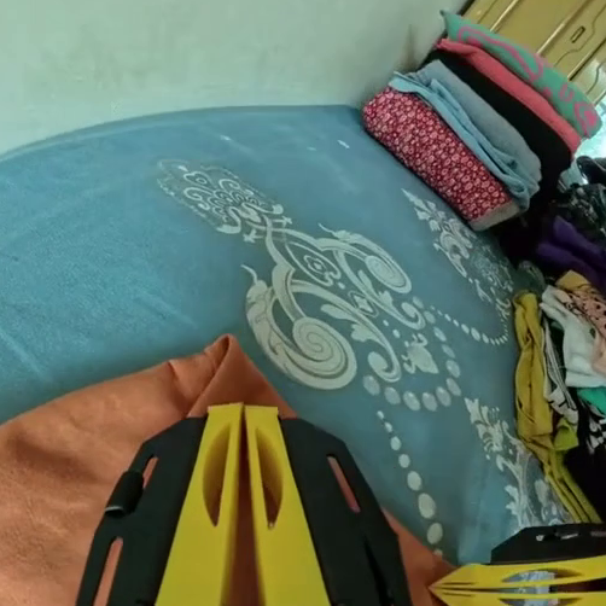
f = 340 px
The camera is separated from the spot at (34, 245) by 0.194 m.
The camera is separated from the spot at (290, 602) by 0.048 m.
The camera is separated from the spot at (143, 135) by 0.357 m.
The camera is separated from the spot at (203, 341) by 0.211 m.
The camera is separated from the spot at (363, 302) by 0.327 m.
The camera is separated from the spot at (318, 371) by 0.242 m.
